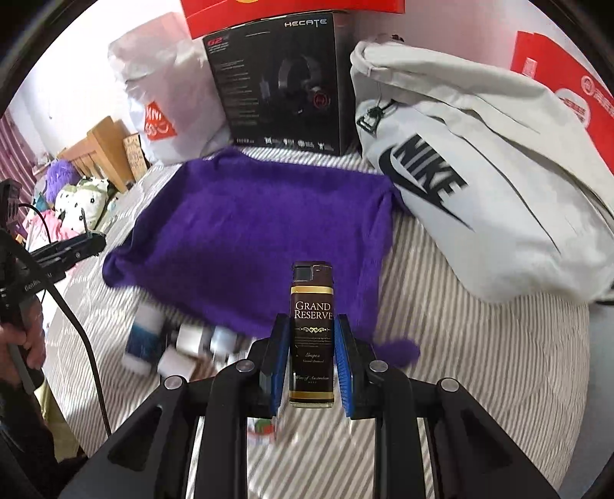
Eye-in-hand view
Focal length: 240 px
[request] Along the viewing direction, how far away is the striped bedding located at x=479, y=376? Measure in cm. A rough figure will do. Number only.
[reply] 17
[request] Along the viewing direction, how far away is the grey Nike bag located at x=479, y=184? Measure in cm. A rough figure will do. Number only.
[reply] 15
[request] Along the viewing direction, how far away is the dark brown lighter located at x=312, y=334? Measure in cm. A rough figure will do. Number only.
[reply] 11
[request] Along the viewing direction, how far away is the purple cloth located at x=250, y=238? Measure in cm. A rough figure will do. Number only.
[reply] 27
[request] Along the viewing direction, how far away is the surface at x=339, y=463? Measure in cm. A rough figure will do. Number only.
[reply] 14
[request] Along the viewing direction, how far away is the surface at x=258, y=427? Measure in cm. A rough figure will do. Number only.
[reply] 14
